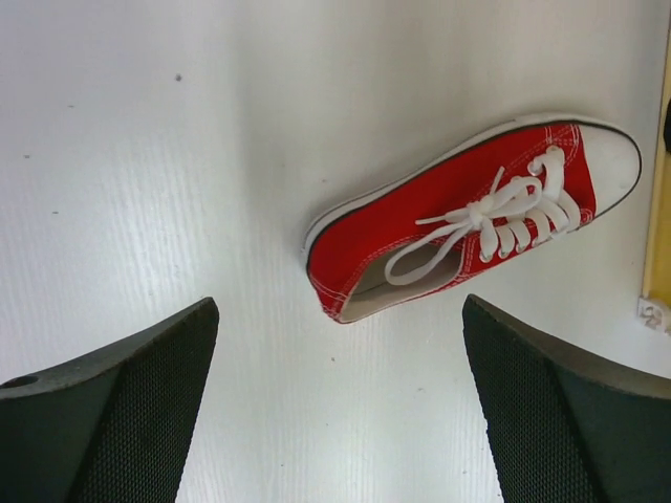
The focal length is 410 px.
In the left-right direction, how far is the sneaker at (461, 226) from the fingers? 2.9 inches right
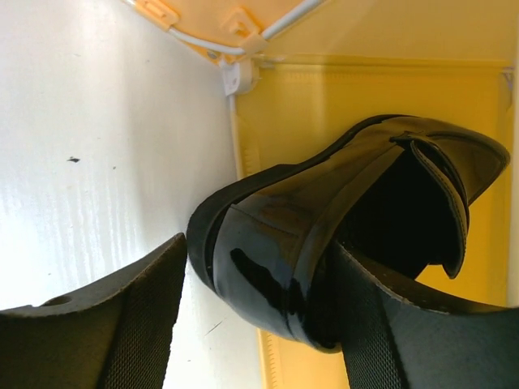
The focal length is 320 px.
In the left-right direction, how far is the white corner connector from the fingers? 0.3 inches left
